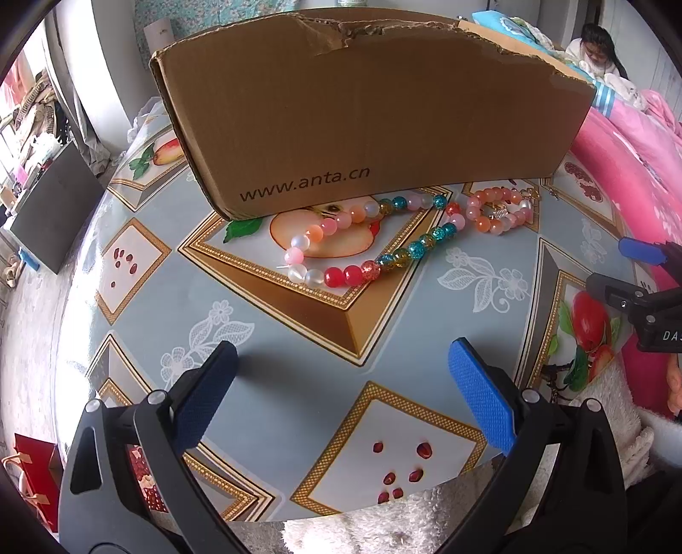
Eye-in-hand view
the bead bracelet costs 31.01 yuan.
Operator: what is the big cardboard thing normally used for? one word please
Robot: storage
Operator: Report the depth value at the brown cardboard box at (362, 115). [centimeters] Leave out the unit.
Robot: 11.2
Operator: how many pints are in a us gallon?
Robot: 8 pints
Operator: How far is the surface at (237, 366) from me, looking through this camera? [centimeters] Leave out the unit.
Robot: 10.8
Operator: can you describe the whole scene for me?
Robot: a brown cardboard box and some colourful beaded jewellery sit on a table with a fruit-patterned cover. black gripper jaws with blue pads reach in from the bottom, and part of another gripper shows on the right. in the background there's pink bedding and a person with dark hair.
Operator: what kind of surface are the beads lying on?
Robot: they're on a table with a shiny grey cover printed with fruit, flowers and gold-edged diamond shapes.
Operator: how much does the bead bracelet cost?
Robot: the bead bracelet costs 31.01 yuan.
